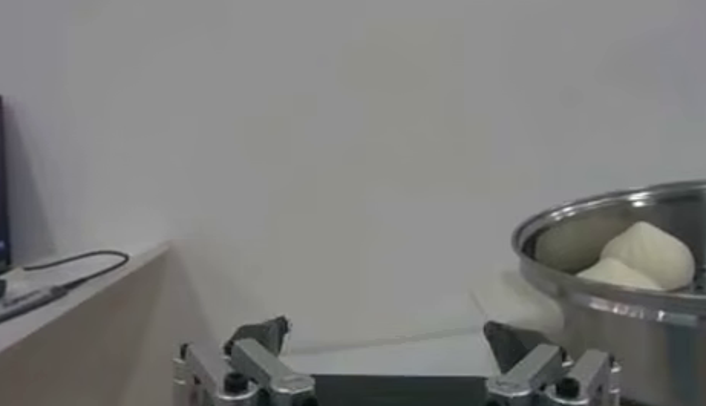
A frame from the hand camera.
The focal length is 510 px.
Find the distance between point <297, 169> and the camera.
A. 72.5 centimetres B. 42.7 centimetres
A
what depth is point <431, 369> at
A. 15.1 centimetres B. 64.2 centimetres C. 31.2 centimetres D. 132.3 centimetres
B
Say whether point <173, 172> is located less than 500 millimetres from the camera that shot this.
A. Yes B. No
B
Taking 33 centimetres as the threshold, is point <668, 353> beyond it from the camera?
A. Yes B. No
B
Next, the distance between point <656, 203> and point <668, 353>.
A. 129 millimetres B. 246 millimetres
B
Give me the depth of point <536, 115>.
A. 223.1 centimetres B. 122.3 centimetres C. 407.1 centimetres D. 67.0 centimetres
D
